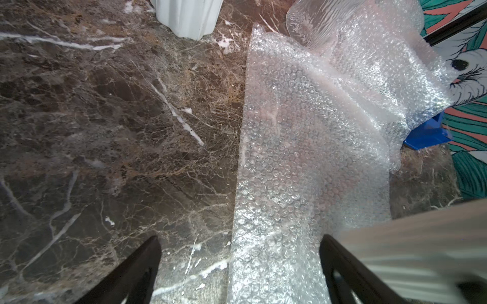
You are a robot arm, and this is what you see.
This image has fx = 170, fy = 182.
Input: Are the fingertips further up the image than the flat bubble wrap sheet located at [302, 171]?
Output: no
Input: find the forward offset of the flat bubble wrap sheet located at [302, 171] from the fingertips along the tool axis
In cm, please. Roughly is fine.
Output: 15 cm
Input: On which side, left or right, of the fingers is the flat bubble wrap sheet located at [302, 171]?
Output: right
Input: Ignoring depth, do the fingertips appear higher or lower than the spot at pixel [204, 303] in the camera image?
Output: higher
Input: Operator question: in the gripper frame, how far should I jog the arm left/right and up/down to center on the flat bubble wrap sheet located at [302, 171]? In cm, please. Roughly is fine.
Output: 10 cm right; 6 cm down
